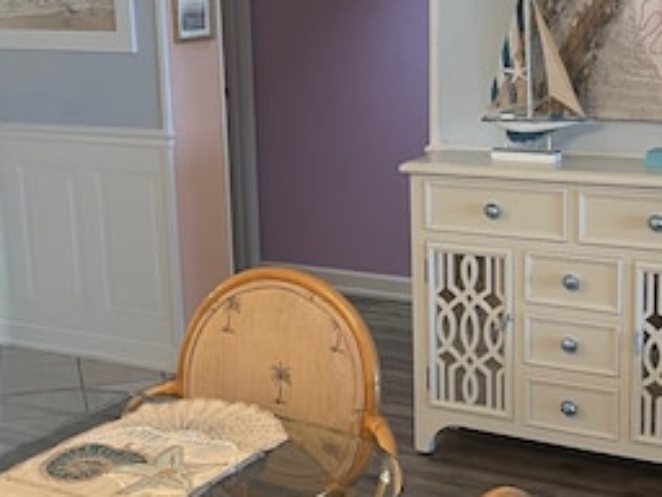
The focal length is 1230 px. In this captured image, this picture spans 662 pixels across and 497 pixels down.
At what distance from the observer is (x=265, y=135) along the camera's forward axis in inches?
230

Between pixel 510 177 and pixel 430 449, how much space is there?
2.97 feet

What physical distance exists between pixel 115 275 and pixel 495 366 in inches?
68.2

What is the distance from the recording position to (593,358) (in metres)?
3.47

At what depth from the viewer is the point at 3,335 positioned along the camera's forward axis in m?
5.10

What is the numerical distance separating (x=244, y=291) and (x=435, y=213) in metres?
1.31

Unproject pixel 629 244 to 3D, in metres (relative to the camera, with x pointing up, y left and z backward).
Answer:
(0.01, -0.80, -3.33)

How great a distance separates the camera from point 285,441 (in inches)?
87.1

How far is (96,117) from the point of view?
464cm

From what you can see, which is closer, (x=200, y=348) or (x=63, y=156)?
(x=200, y=348)

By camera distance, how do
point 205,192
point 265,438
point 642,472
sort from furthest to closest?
point 205,192 → point 642,472 → point 265,438

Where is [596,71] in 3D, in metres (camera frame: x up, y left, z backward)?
(0.51, -0.77, -3.57)

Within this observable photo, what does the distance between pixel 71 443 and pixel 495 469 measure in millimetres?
1864

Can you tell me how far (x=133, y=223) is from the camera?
4.66 m

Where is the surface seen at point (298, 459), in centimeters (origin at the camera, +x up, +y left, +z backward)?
(-37, 6, -215)

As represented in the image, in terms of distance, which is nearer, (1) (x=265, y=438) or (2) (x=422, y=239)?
(1) (x=265, y=438)

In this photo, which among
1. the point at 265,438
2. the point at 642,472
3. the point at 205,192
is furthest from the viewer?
the point at 205,192

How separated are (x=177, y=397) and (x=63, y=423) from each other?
0.24 meters

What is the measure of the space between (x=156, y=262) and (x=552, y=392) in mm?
1729

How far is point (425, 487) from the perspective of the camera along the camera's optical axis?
358 centimetres

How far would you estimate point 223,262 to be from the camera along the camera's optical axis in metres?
4.85

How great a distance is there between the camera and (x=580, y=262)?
3422mm

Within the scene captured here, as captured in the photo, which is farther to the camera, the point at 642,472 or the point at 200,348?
the point at 642,472
